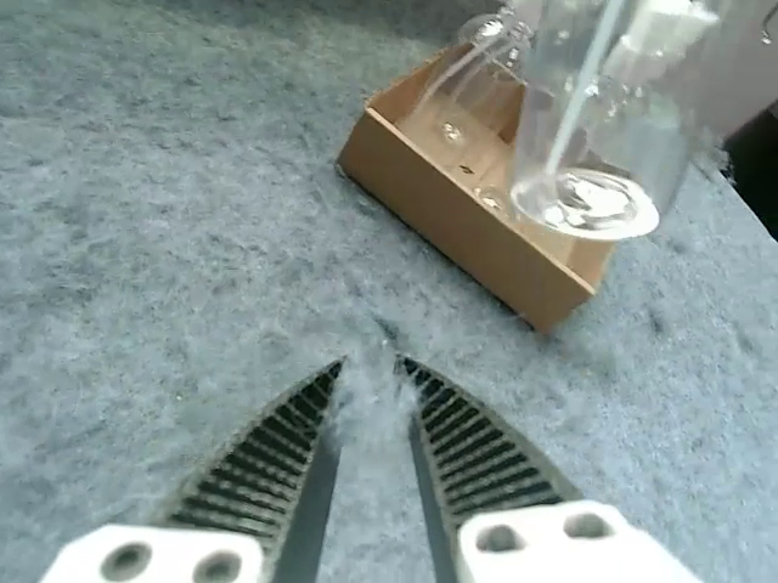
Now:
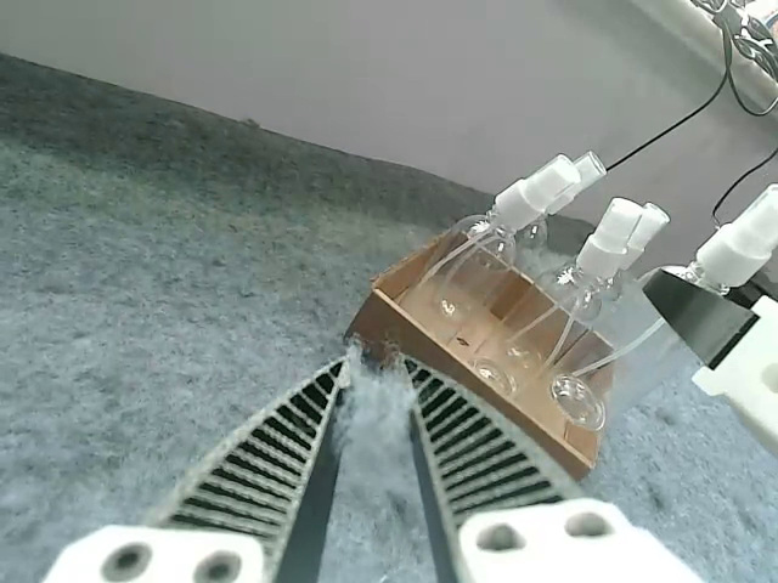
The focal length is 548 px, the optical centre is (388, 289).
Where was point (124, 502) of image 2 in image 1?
[101, 333]
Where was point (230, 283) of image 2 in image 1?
[205, 105]
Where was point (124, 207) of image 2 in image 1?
[76, 16]
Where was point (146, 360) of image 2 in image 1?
[113, 189]
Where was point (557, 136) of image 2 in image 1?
out of view
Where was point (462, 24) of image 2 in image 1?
out of view
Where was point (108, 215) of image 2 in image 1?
[58, 26]
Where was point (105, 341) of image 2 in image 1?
[65, 169]
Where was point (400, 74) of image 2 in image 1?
out of view
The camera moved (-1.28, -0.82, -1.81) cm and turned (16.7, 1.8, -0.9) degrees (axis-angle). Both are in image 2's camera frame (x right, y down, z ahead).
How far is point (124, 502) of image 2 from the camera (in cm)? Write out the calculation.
Match in image 1: (101, 333)
Lens distortion: small
Corrected for the turn = (101, 333) rotated by (-16.7, -1.8, 0.9) degrees = (56, 500)
Shift in x = 56 - 124 = -68 px
Pixels from centre = 56 - 388 = -332 px
Depth = (focal length * move right - pixels from centre * move ahead) / shift = (548 * (-1.28) - (-332) * (-1.81)) / (-68) = (-701.44 - 600.92) / (-68) = -1302.36 / (-68) = 19.2 cm
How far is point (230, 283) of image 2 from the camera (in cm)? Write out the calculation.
Match in image 1: (205, 105)
Lens distortion: small
Corrected for the turn = (205, 105) rotated by (-16.7, -1.8, 0.9) degrees = (197, 267)
Shift in x = 197 - 230 = -33 px
Pixels from centre = 197 - 388 = -191 px
Depth = (focal length * move right - pixels from centre * move ahead) / shift = (548 * (-1.28) - (-191) * (-1.81)) / (-33) = (-701.44 - 345.71) / (-33) = -1047.15 / (-33) = 31.7 cm
